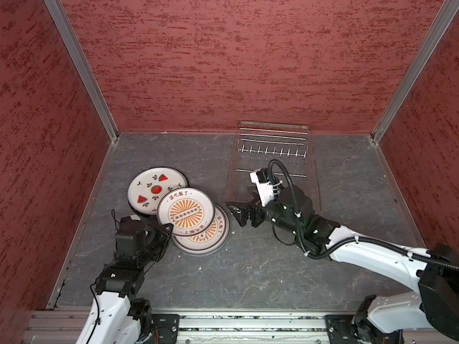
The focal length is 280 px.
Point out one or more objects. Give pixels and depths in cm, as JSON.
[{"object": "aluminium base rail", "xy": [196, 330], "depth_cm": 76.5}]
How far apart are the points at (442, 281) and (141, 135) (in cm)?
114.1
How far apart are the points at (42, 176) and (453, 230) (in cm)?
125.1
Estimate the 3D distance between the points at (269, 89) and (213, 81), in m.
0.226
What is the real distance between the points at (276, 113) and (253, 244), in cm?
56.8
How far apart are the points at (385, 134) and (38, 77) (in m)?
1.333
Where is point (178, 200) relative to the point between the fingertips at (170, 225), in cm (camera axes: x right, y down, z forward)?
0.9, -6.8, 6.7
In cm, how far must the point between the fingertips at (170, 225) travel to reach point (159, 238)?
10.3
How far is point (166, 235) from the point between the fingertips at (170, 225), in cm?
11.4
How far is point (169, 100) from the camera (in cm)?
113.9
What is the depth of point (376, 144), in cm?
129.3
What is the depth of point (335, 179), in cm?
110.2
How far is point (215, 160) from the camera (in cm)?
116.5
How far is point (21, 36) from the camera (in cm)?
72.7
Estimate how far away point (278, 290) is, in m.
0.824
